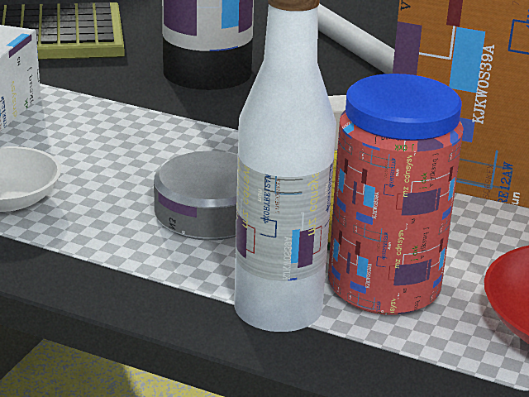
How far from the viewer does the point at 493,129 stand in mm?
843

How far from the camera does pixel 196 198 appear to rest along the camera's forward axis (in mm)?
788

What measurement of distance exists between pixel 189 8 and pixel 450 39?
0.284m

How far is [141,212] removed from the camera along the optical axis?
2.747ft

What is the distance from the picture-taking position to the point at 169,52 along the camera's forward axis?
104.3 cm

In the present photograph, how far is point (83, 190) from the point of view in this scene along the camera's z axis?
2.833ft

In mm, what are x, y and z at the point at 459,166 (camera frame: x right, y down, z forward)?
(156, -25, 868)

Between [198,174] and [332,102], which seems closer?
[198,174]

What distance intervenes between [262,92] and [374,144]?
0.259ft

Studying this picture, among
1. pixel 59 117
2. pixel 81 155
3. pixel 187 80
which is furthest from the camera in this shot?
pixel 187 80

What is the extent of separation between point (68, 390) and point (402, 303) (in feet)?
4.276

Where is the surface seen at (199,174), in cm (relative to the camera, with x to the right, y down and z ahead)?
(-4.9, -1.8, 82.0)

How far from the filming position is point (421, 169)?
67.0 centimetres

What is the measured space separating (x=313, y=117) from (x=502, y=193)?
278 millimetres

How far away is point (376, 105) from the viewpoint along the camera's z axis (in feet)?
2.206

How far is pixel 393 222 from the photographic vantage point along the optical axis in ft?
2.257

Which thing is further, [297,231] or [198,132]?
[198,132]

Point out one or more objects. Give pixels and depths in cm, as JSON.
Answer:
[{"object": "jar", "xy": [394, 192], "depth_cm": 67.7}]
